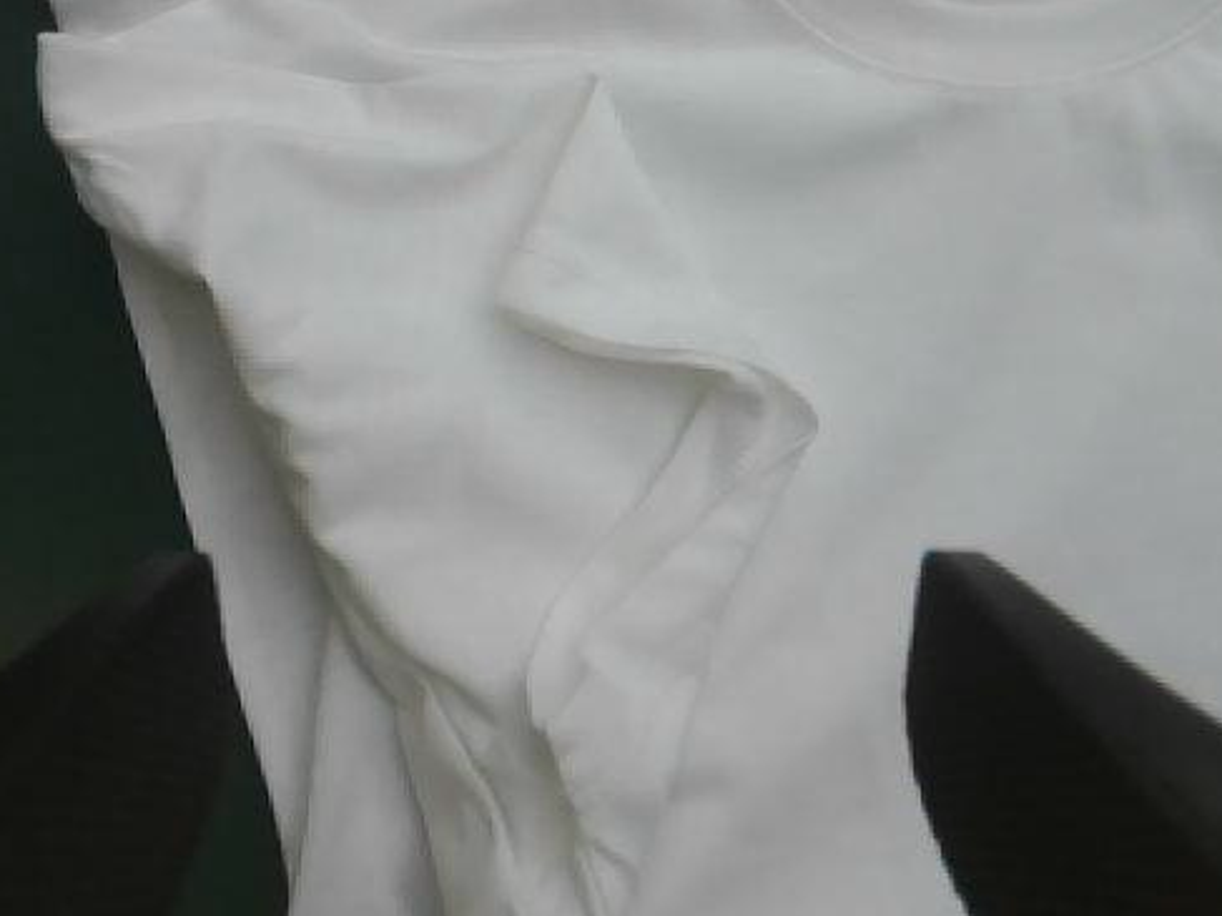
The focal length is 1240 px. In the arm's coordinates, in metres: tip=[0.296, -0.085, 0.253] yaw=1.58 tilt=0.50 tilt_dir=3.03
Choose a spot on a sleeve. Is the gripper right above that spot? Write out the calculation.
Sleeve: at (538, 442)
Spot straight below the gripper: (523, 542)
Offset right in the picture ≈ 0.003 m
Offset up in the picture ≈ 0.024 m
Picture right, in the arm's axes = (cos(yaw), sin(yaw)) = (cos(1.58), sin(1.58)) = (-0.009, 1.000)
Picture up, in the arm's axes = (-sin(yaw), cos(yaw)) = (-1.000, -0.009)
Move = offset right × picture right + offset up × picture up = 0.003 × (-0.009, 1.000) + 0.024 × (-1.000, -0.009) = (-0.024, 0.003) m
Goal = tip + move = (0.296, -0.085) + (-0.024, 0.003) = (0.272, -0.082) m
Distance to move = √((-0.024)² + 0.003²) = 0.024 m
Lined up (within 0.02 m)? 0.024 ≥ 0.02, so no
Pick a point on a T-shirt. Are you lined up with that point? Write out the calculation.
T-shirt: at (716, 199)
Spot straight below the gripper: (523, 542)
Offset right in the picture ≈ 0.050 m
Offset up in the picture ≈ 0.084 m
Picture right, in the arm's axes = (cos(yaw), sin(yaw)) = (cos(1.58), sin(1.58)) = (-0.009, 1.000)
Picture up, in the arm's axes = (-sin(yaw), cos(yaw)) = (-1.000, -0.009)
Move = offset right × picture right + offset up × picture up = 0.050 × (-0.009, 1.000) + 0.084 × (-1.000, -0.009) = (-0.084, 0.049) m
Goal = tip + move = (0.296, -0.085) + (-0.084, 0.049) = (0.212, -0.036) m
Distance to move = √((-0.084)² + 0.049²) = 0.097 m
Lined up (within 0.02 m)? 0.097 ≥ 0.02, so no
